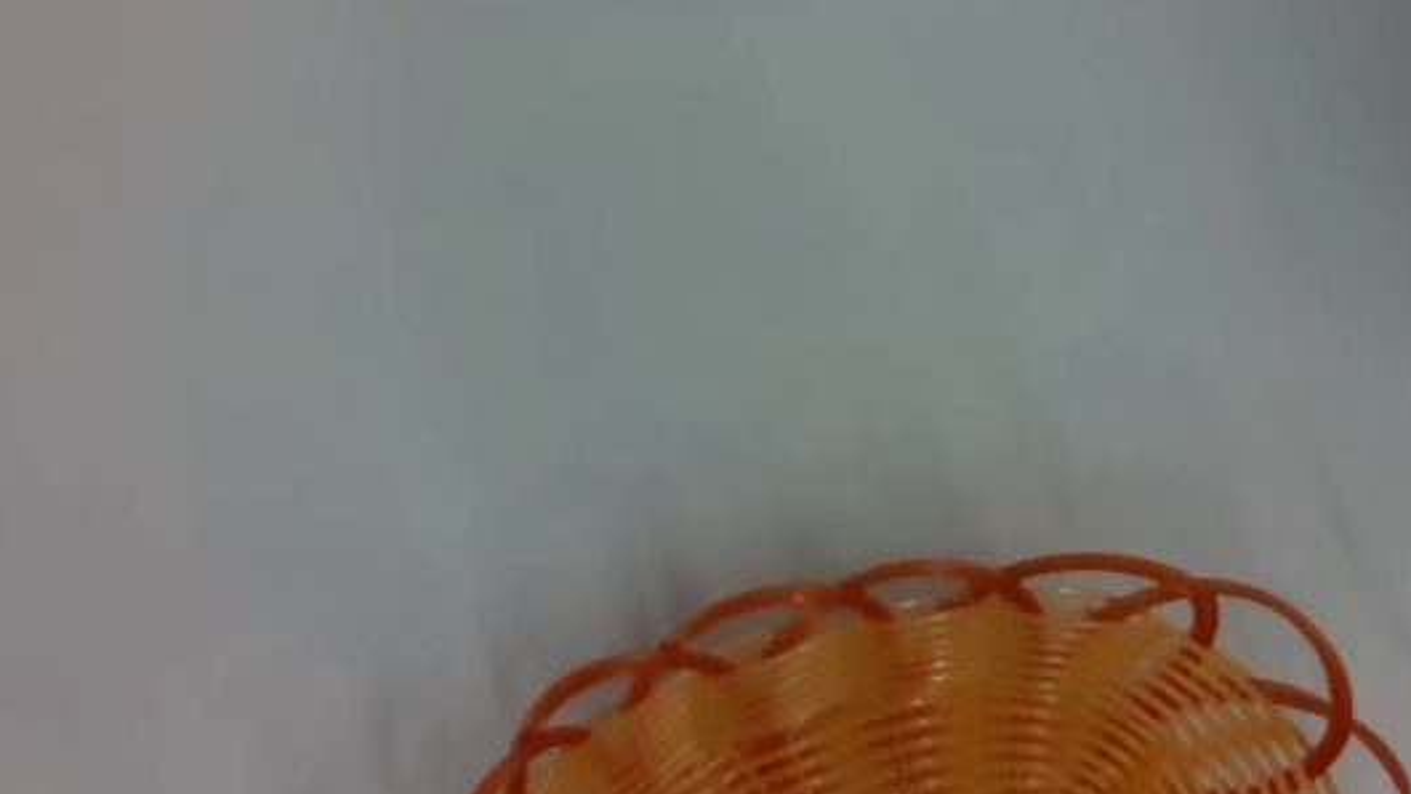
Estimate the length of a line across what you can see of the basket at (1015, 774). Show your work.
Physical size ≈ 16.8 cm
Opposite edges: (501, 764), (1399, 764)
Size in the image = 1399 − 501 = 898 px
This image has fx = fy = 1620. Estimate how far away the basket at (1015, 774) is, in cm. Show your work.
Distance from the camera = focal length × physical size ÷ size in the image = 1620 × 16.8 ÷ 898 = 30.3 cm
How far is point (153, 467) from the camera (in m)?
0.323
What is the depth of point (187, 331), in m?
0.326
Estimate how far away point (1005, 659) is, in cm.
30.0
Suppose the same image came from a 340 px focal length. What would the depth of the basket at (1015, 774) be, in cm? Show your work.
Distance from the camera = focal length × physical size ÷ size in the image = 340 × 16.8 ÷ 898 = 6.4 cm
